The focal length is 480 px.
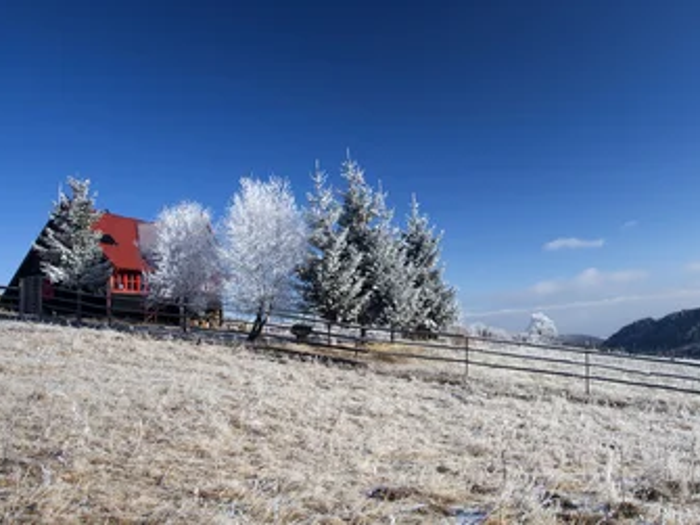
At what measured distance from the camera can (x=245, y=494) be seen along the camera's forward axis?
5.64 meters

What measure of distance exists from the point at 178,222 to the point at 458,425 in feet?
69.5

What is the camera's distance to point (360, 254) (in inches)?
922

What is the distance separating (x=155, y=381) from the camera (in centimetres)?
1313

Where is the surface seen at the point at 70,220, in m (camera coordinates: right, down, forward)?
(-15.23, -2.32, 30.19)

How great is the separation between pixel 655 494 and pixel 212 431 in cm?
693

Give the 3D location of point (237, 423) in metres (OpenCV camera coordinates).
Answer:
(-2.01, 3.02, 9.53)

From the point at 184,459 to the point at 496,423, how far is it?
677cm

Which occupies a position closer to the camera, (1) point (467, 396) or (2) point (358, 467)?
(2) point (358, 467)

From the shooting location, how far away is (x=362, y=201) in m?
25.1

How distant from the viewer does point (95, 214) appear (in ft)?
101

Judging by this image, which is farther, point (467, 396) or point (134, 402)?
point (467, 396)

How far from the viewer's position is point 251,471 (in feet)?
21.7

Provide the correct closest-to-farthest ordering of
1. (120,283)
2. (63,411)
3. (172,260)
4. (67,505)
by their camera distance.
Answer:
(67,505) → (63,411) → (172,260) → (120,283)

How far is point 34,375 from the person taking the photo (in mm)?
13412

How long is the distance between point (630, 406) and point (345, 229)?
1455 cm

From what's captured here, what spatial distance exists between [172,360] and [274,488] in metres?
12.2

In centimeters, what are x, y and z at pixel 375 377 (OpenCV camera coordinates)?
(101, 408, 1715)

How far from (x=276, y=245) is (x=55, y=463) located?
637 inches

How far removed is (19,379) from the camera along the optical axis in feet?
41.7

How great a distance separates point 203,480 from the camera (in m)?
6.27

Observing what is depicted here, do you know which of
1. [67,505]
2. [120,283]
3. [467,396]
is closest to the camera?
[67,505]

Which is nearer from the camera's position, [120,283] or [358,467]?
[358,467]
